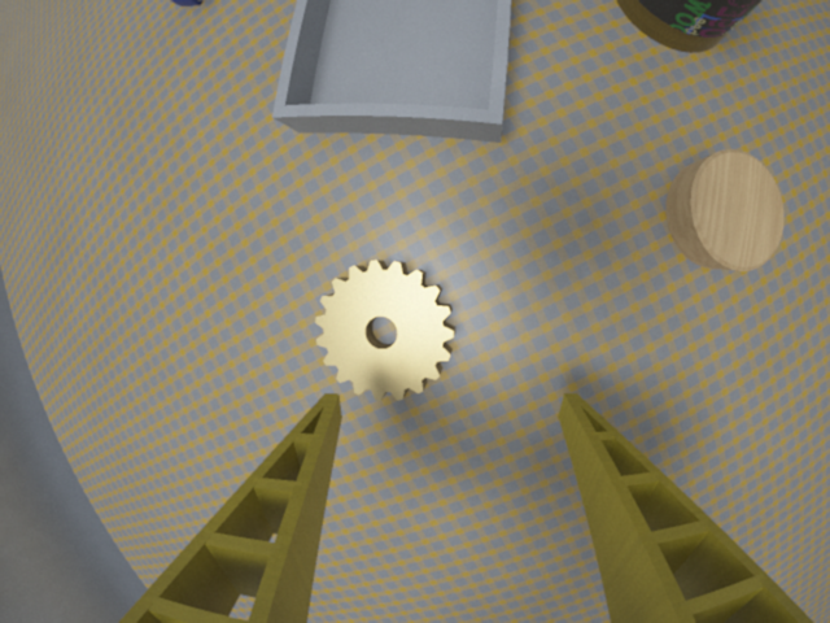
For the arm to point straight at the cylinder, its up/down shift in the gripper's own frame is six centimetres up.
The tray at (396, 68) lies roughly thirteen centimetres from the fingertips.
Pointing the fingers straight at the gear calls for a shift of three centimetres left and zero centimetres up.
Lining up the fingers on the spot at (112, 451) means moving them twenty centimetres left and nine centimetres down.
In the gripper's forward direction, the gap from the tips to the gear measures three centimetres.
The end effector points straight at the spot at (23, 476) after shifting thirty-five centimetres left and fifteen centimetres down.
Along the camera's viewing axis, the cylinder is eleven centimetres out.
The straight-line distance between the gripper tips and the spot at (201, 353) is thirteen centimetres.
